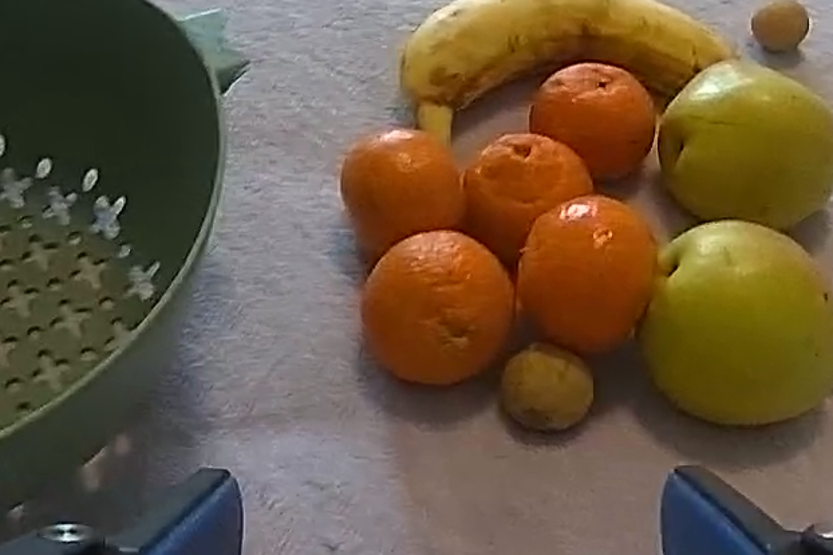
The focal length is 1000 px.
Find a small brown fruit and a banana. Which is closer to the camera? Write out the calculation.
Small brown fruit: at (545, 388), depth ≈ 29.4 cm
Banana: at (565, 32), depth ≈ 38.7 cm
Comparison: 29.4 < 38.7
Closer to the camera: small brown fruit
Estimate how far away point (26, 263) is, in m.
0.320
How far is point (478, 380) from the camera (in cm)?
31.2
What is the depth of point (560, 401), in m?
0.294
